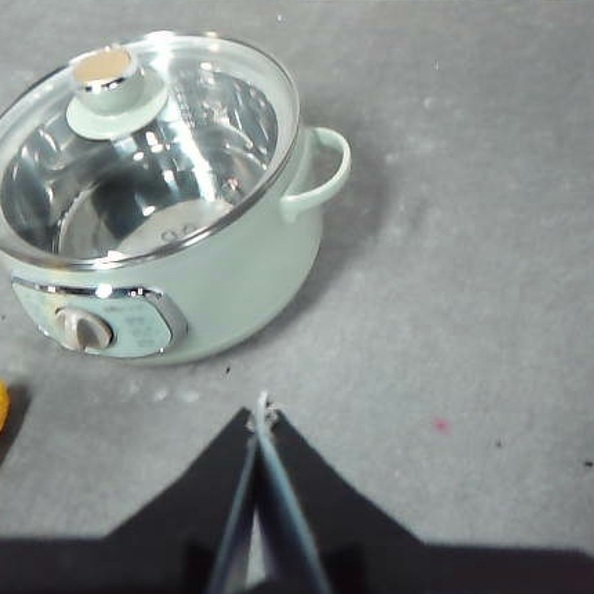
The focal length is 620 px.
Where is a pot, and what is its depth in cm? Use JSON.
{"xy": [145, 192], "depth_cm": 55.0}
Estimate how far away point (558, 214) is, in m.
0.501
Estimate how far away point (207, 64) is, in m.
0.481
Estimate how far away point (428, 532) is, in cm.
37.9
